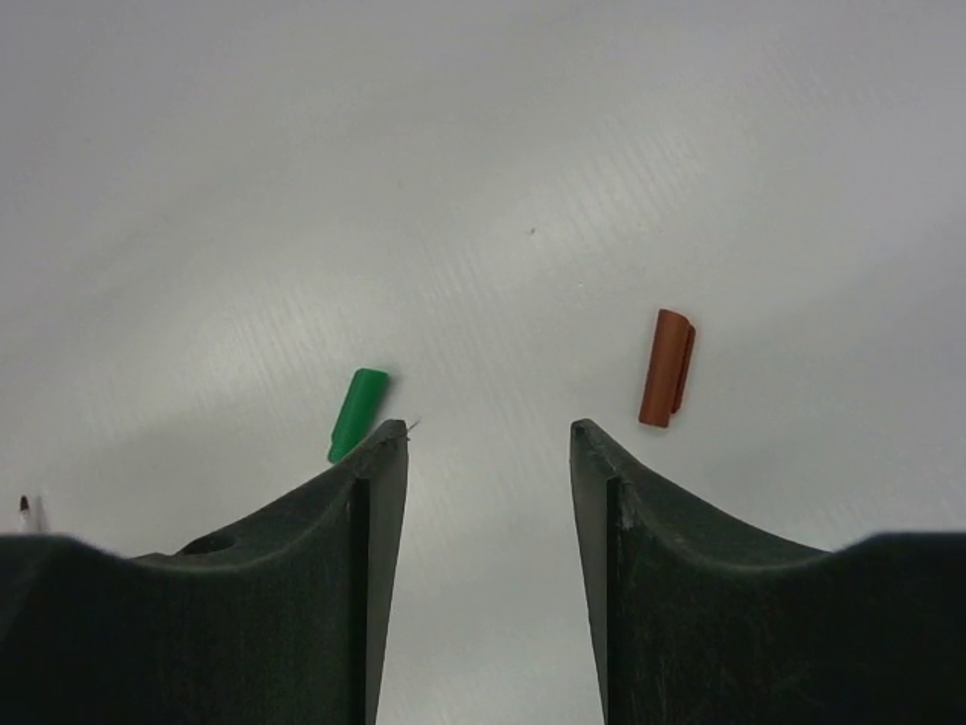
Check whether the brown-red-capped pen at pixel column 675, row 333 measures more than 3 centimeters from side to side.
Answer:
Nope
